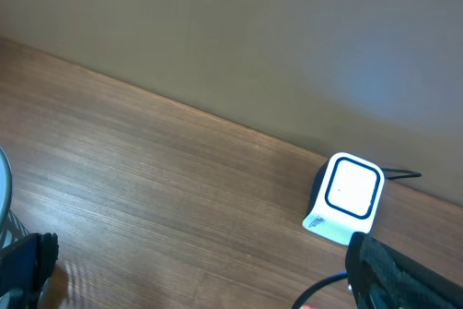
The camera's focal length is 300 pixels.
the white barcode scanner at pixel [348, 184] horizontal side vs hand: right
fingertips to the white barcode scanner at pixel [348, 184] along approach axis (centimeters): 31.8
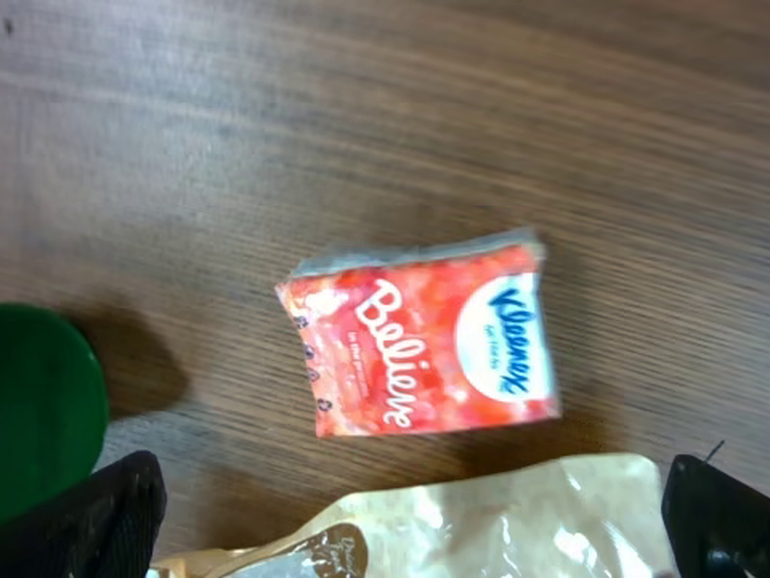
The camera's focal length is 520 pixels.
fingertips to the small crinkly packet at pixel [416, 318] along approach axis (centimeters): 4.7
